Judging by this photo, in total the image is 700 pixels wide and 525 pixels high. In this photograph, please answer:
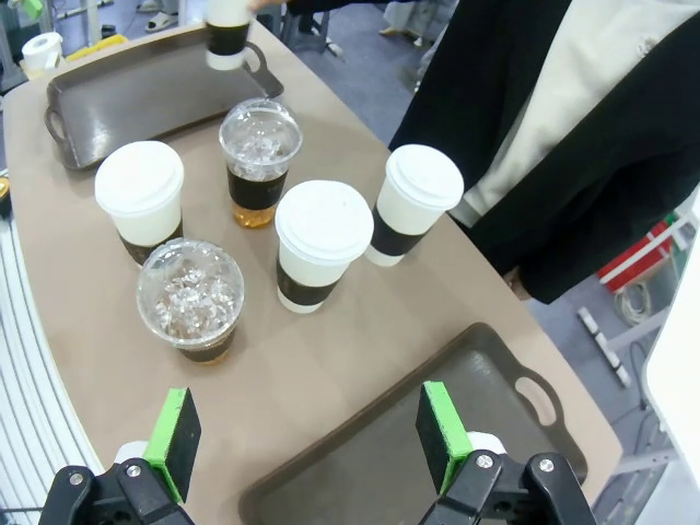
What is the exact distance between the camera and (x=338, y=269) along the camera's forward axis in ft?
1.223

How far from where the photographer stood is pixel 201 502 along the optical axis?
1.136ft

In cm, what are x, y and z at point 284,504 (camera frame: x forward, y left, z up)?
(36.5, 6.9, -24.6)

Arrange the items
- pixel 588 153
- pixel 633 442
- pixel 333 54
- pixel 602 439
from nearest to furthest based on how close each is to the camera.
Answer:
pixel 588 153 → pixel 602 439 → pixel 633 442 → pixel 333 54

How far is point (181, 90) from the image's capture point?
1.982ft

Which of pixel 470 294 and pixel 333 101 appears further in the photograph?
pixel 333 101

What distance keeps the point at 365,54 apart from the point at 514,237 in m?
2.291

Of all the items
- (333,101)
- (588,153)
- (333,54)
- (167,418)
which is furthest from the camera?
(333,54)

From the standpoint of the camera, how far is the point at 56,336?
1.243 feet

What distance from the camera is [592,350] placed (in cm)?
181.0

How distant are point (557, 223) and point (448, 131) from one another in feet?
0.731

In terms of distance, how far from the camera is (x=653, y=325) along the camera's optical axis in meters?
1.666

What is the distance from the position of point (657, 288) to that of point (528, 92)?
8.813 ft

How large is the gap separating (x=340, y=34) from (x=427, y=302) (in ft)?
8.438

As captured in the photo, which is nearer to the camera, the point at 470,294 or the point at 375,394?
the point at 375,394

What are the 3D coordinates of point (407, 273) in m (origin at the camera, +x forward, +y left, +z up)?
(0.543, -0.079, -0.003)

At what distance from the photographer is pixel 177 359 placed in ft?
1.353

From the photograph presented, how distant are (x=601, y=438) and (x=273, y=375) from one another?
1.654 feet

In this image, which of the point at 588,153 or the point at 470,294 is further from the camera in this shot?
the point at 470,294

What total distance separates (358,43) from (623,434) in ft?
9.670

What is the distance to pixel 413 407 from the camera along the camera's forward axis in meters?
0.454

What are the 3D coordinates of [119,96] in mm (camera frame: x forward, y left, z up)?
(565, 405, 308)

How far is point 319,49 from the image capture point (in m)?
2.237
